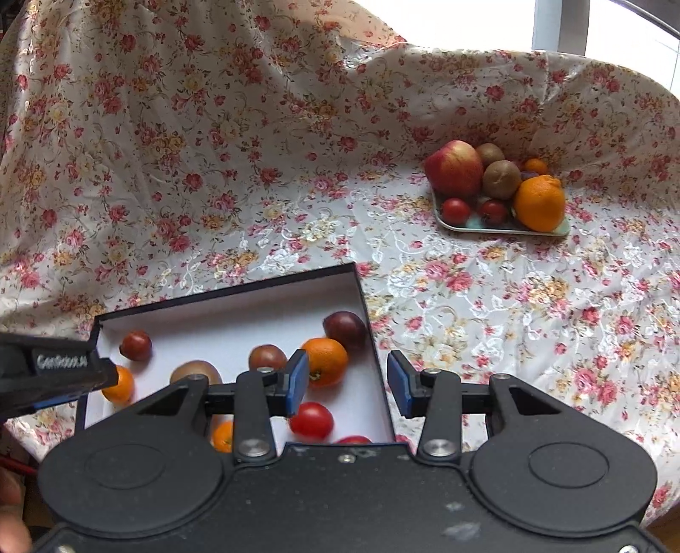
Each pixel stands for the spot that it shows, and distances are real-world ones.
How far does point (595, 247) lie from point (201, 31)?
57.7 cm

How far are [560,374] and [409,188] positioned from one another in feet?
0.98

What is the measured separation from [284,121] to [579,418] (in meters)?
0.44

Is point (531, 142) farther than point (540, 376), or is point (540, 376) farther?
point (531, 142)

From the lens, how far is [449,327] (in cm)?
28.3

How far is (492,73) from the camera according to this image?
0.34 metres

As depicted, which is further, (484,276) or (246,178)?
(246,178)

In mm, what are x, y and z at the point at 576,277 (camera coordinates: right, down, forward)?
(258, -2, 293)

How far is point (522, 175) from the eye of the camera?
0.37 meters

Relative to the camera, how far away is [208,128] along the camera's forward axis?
358 millimetres

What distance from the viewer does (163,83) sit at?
0.985ft

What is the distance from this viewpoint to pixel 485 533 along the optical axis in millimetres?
34

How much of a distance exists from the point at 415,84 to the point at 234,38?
25.6cm

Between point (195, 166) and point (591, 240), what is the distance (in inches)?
20.99

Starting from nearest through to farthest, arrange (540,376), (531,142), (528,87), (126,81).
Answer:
(540,376) < (126,81) < (528,87) < (531,142)

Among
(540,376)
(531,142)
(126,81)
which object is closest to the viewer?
(540,376)

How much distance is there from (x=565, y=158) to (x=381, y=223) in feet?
1.03

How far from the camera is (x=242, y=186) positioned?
40.7 centimetres

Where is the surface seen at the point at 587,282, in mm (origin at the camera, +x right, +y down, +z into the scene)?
(270, 4, 286)

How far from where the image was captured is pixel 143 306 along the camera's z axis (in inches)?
11.32

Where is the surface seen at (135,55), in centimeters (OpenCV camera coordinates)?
(-27.7, -29.0, 26.2)

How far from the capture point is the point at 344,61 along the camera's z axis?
357 mm
